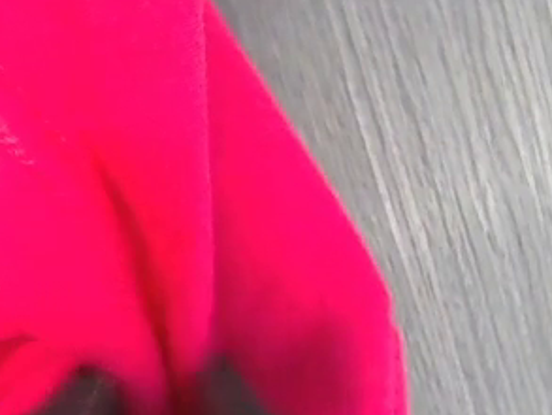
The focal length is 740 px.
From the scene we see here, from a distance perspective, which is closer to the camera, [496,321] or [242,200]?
[242,200]

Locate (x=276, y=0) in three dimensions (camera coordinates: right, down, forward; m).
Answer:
(-0.001, -0.050, 0.186)

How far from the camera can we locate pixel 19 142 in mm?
121

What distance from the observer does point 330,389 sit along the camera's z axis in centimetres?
14.8

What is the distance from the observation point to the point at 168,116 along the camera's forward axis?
13.1cm

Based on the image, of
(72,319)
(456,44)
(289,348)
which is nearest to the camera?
(72,319)

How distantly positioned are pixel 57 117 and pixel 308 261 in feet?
0.19

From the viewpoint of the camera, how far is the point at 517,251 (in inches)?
8.62

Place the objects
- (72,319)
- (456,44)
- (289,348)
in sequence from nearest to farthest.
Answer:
(72,319), (289,348), (456,44)

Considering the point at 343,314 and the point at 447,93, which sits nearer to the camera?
the point at 343,314

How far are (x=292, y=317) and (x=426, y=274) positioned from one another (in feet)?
0.23

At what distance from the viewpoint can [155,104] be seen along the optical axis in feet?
0.43

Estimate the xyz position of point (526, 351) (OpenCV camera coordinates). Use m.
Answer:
(0.072, 0.042, 0.224)

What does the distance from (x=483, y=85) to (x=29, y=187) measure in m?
0.13

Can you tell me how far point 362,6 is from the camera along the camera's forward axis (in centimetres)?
19.5

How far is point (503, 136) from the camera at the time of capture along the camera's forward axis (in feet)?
0.70

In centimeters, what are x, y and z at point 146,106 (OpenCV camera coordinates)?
(-2.3, -1.8, 12.9)

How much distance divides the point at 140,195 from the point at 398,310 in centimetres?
10.0

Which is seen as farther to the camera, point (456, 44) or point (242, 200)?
point (456, 44)

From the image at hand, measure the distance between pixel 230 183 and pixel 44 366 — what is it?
1.98 inches

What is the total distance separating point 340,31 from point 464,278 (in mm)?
76

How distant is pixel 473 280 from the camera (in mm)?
215

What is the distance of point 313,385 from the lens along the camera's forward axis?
14.7 cm
